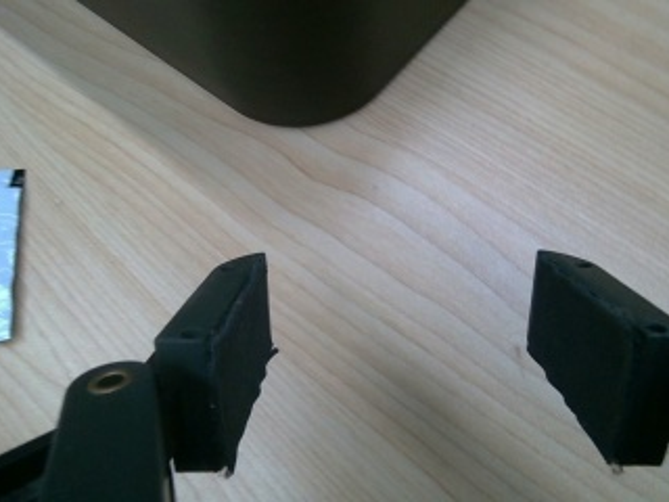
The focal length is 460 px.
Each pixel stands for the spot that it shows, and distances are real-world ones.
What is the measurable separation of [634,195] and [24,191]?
9.10 inches

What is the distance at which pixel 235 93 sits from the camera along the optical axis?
6.79 inches

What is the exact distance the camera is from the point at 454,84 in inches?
7.25

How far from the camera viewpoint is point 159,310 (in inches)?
6.30

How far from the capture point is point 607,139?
169 mm

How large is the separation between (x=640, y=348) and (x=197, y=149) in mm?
164

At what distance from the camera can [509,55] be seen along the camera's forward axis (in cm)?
18.8

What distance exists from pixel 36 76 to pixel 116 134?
0.169ft

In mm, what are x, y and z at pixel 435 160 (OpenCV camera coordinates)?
(39, -35, 172)

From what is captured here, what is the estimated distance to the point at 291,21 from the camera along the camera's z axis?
0.439ft

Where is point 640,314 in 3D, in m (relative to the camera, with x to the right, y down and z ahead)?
(0.048, 0.010, 0.067)

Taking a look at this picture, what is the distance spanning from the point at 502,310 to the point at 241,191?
104 millimetres

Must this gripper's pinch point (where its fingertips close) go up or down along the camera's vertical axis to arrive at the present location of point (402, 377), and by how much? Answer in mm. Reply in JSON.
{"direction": "down", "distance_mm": 34}

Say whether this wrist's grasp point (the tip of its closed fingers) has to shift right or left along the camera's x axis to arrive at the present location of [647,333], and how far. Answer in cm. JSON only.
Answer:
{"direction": "right", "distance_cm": 3.0}

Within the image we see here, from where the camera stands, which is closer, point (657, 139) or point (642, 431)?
point (642, 431)

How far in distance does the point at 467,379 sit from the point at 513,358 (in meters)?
0.017

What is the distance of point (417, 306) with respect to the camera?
6.01 inches

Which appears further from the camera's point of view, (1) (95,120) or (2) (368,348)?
(1) (95,120)

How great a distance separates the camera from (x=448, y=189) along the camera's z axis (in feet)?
0.549

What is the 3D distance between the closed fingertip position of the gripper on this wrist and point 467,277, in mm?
53

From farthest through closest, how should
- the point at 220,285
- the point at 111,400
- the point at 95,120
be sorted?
the point at 95,120 → the point at 220,285 → the point at 111,400

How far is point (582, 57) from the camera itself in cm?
18.4

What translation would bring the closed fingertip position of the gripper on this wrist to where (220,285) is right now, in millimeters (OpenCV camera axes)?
(-37, 0, -26)

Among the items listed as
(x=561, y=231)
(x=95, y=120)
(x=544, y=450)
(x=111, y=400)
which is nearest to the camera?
(x=111, y=400)

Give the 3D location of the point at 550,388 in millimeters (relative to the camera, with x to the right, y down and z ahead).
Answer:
(69, 43, 140)

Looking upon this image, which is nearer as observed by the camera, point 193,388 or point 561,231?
point 193,388

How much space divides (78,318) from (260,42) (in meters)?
0.111
